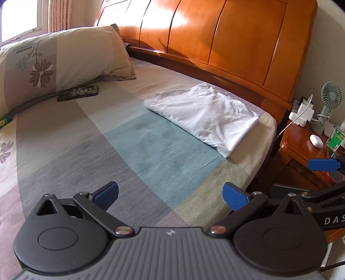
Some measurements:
What depth does the camera see the dark flat case near (78, 93) at?
Answer: 0.498 m
Straight-line distance, the dark flat case near (78, 93) to the white garment near (205, 115)?
Answer: 0.450 m
Which is further off, the wooden headboard near (226, 36) or the floral pillow near (60, 63)?
Answer: The wooden headboard
What is the Euclidean distance between the floral pillow near (60, 63) and the wooden headboard near (226, 36)?
Answer: 0.658 m
So how far away from us is the white garment near (205, 115) in this picture?
Answer: 0.406 m
Between the spot at pixel (209, 189) and the spot at pixel (291, 94), what's the distance?
Answer: 0.469 m
